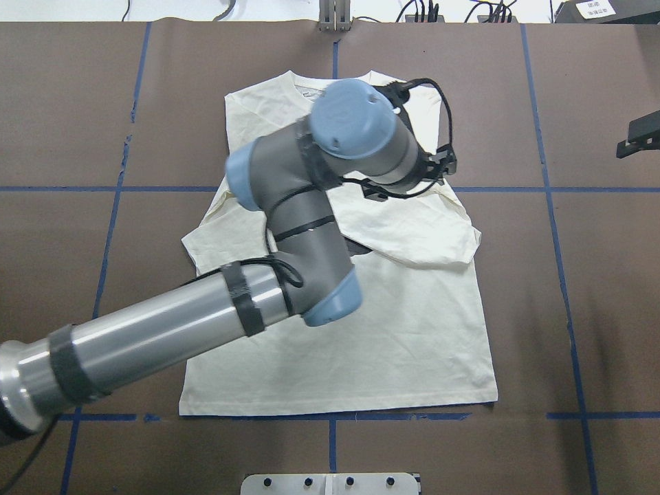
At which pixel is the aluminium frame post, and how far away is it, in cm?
(335, 16), 99.1 cm
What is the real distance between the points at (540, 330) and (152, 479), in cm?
65.8
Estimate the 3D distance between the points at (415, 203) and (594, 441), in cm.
48.1
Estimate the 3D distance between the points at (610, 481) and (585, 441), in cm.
6.4
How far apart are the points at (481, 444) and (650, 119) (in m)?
0.512
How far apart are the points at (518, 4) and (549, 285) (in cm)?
77.1
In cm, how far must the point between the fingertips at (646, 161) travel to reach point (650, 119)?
10.3
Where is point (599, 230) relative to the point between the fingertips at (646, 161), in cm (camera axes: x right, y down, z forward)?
4.7, 8.8, 21.4
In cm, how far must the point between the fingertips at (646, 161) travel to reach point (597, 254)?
24.1
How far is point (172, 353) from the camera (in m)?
0.480
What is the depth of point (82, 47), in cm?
101.6
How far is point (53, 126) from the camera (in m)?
0.937
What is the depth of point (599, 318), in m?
0.818
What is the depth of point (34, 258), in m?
0.841
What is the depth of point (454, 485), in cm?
72.3
